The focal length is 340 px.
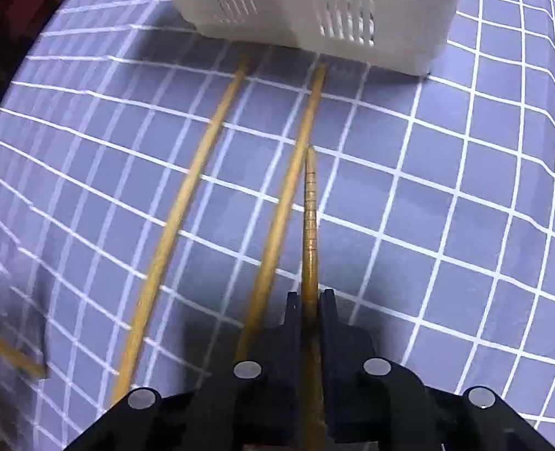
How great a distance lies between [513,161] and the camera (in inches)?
4.82

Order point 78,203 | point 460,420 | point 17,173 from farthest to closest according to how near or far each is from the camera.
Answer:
point 17,173
point 78,203
point 460,420

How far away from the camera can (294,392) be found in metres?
0.079

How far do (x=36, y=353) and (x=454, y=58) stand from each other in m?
0.297

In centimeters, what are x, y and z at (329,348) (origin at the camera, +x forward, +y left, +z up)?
(9.2, -1.4, -3.6)

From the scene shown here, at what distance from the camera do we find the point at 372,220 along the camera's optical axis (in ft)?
0.440

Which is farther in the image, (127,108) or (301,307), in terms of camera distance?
(127,108)

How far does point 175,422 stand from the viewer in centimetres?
6.8

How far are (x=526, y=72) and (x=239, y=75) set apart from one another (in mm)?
152

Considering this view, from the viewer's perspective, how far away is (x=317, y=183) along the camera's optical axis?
14.2cm

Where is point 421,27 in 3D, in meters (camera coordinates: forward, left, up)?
(0.104, -0.054, 0.076)

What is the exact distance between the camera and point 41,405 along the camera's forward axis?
0.159 metres

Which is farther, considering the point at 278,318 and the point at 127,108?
the point at 127,108

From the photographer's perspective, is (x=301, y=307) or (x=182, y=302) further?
(x=182, y=302)

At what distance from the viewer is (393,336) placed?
0.124 meters

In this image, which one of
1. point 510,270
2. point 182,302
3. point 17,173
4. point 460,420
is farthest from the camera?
point 17,173

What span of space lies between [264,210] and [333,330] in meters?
0.065

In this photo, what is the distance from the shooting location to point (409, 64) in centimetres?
13.2

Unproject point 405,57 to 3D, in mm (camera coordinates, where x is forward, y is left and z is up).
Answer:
(128, -55, 74)

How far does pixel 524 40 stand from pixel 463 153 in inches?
3.53

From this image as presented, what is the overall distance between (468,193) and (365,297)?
62 mm

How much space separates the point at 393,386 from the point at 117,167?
168 millimetres

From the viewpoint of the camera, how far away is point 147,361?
0.146 meters
